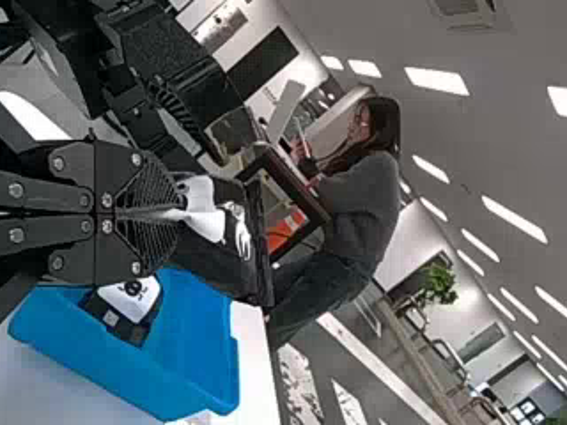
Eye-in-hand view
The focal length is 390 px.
<question>Length of the straight line joining pixel (364,277) and pixel (273,360), in metres?</question>
<answer>1.27 m</answer>
<question>Quick one: pixel (41,381) or pixel (486,59), which is farther out from the camera?</question>
<answer>Pixel (486,59)</answer>
<question>Which one is closer to the lens, pixel (273,360) or pixel (217,395), in this image?</question>
<answer>Pixel (217,395)</answer>
<question>Would pixel (286,353) be farther from the viewpoint than pixel (364,277)?</question>
<answer>Yes</answer>
<question>How far back from the lens is pixel (383,185), in metres?</question>
<answer>1.48 m</answer>
